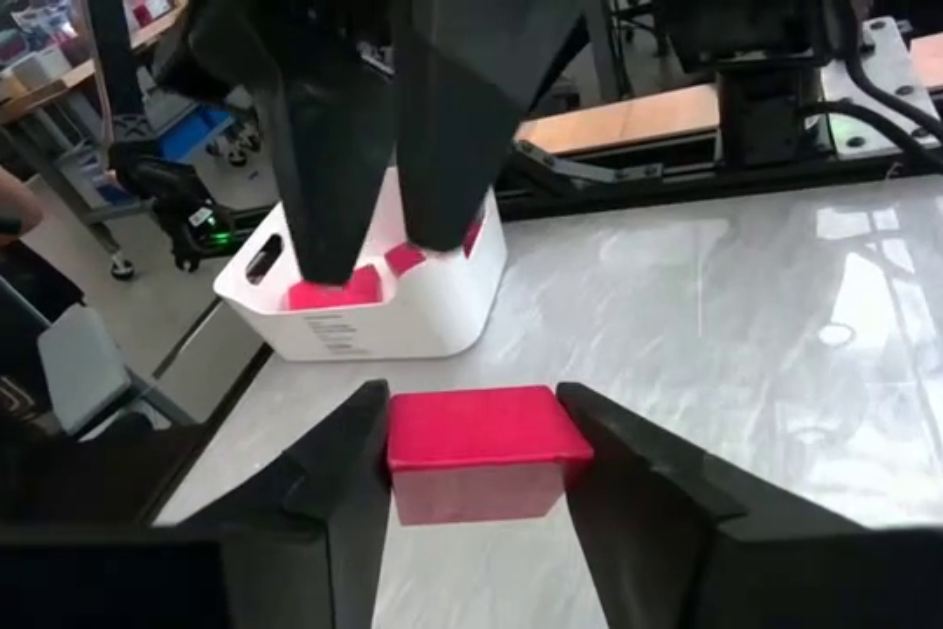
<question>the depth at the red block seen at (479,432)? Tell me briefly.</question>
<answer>The distance between the lens and the red block seen at (479,432) is 9.0 cm.</answer>
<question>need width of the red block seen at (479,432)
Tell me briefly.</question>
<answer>For the red block seen at (479,432), the width is 3.1 cm.</answer>
